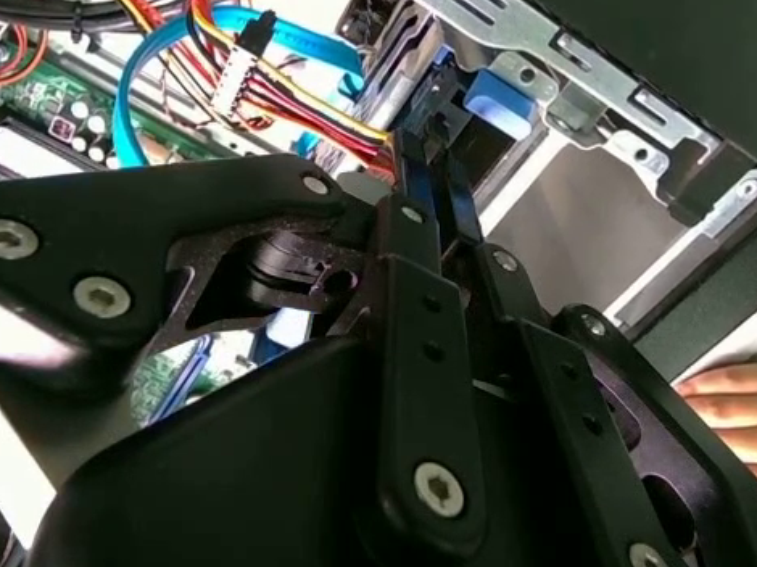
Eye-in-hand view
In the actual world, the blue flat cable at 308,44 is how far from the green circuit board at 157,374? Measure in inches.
Approx. 11.0 inches.
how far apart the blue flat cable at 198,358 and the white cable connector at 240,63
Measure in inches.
Approx. 11.1 inches.
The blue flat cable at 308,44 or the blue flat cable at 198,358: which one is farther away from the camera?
The blue flat cable at 198,358.
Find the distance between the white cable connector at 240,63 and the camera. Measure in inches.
Approx. 5.6 inches.
